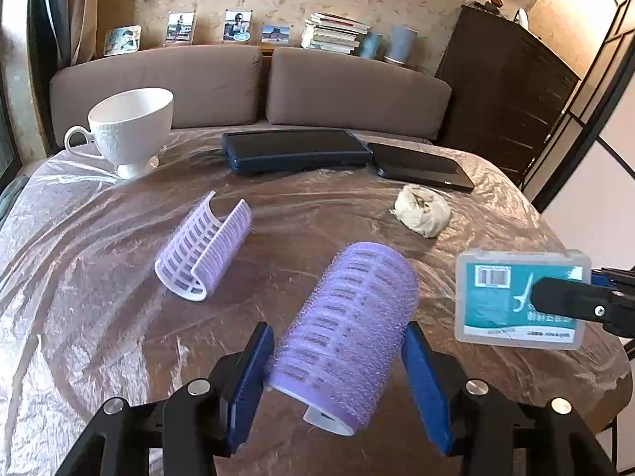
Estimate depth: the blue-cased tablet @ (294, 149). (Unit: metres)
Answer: 0.281 metres.
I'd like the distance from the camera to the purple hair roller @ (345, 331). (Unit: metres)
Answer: 0.090 metres.
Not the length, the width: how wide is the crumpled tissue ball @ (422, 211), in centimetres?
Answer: 5.3 centimetres.
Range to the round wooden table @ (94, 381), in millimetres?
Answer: 119 millimetres.
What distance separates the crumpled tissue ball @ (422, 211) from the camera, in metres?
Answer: 0.255 metres.
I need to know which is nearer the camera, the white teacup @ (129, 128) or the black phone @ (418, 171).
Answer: The white teacup.
